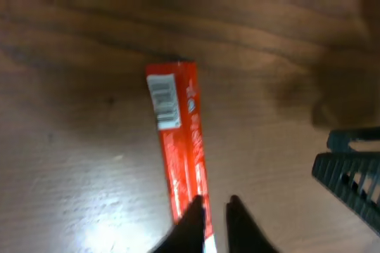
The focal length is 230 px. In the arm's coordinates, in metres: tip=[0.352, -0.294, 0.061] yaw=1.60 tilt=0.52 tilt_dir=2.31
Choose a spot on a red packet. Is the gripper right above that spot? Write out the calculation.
Red packet: pixel (180, 141)
Going straight down, the gripper lands at: (177, 168)
Error right in the picture ≈ 0.002 m
Error up in the picture ≈ 0.017 m
Picture right, in the arm's axes = (cos(yaw), sin(yaw)) = (cos(1.60), sin(1.60)) = (-0.029, 1.000)
Picture up, in the arm's axes = (-sin(yaw), cos(yaw)) = (-1.000, -0.029)
Move = error right × picture right + error up × picture up = 0.002 × (-0.029, 1.000) + 0.017 × (-1.000, -0.029) = (-0.017, 0.002) m
Goal = tip + move = (0.352, -0.294) + (-0.017, 0.002) = (0.335, -0.292) m
Distance to move = √((-0.017)² + 0.002²) = 0.017 m
Lined up (within 0.02 m)? 0.017 < 0.02, so yes
